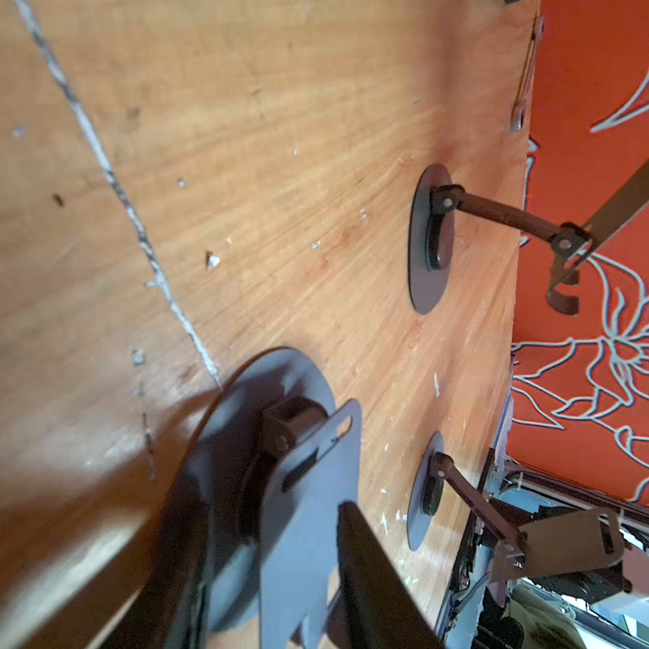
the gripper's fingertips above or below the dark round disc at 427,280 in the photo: below
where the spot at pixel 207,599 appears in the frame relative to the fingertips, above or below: below
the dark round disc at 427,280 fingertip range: 17.3 centimetres
